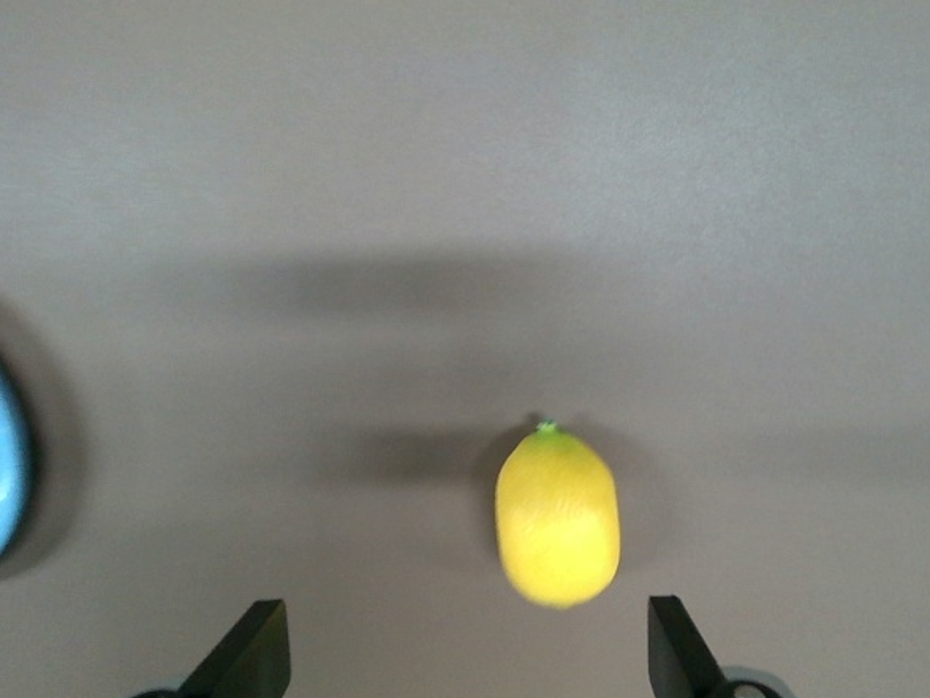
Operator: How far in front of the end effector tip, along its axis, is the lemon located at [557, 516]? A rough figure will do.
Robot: 10 centimetres
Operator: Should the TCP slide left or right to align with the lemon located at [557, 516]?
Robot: right
